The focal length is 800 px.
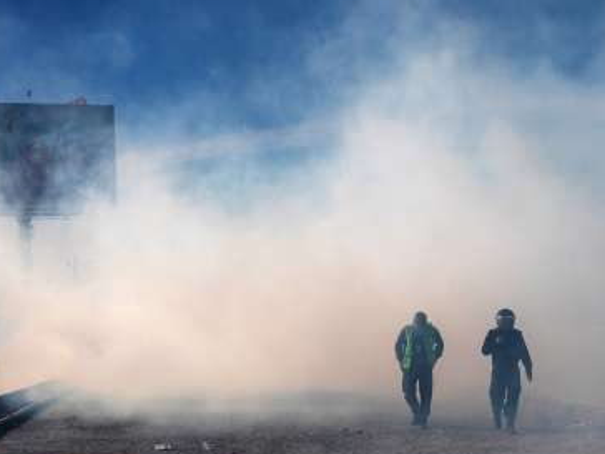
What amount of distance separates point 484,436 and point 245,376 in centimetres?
1506

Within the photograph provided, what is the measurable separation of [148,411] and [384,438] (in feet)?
20.3

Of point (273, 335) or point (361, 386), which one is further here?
point (273, 335)

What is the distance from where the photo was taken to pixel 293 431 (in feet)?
41.6

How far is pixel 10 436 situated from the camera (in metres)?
12.7

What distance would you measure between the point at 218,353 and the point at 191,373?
2404 mm

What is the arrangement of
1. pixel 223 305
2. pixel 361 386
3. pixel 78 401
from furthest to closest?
pixel 223 305 > pixel 361 386 > pixel 78 401

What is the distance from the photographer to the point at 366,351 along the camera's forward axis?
2951 cm

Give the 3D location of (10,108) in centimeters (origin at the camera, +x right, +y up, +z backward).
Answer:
(-1248, 504, -3482)

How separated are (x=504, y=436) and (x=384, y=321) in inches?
806

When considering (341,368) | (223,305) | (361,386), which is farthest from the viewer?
(223,305)

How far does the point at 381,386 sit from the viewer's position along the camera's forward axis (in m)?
22.9

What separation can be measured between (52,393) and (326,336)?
43.8 feet

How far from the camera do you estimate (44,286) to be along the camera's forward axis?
113 ft

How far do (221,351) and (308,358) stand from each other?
3.34m

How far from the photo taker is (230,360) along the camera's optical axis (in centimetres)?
2895

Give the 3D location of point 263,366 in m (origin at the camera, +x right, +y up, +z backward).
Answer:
(-1.36, -4.89, -27.97)

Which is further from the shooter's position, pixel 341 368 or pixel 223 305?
pixel 223 305

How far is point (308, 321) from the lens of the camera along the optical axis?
3236 cm

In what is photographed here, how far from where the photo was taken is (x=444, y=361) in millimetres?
27947

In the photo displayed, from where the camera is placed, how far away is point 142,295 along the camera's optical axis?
3315 centimetres

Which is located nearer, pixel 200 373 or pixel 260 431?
pixel 260 431

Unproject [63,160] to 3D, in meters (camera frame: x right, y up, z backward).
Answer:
(-10.38, 2.88, -35.30)
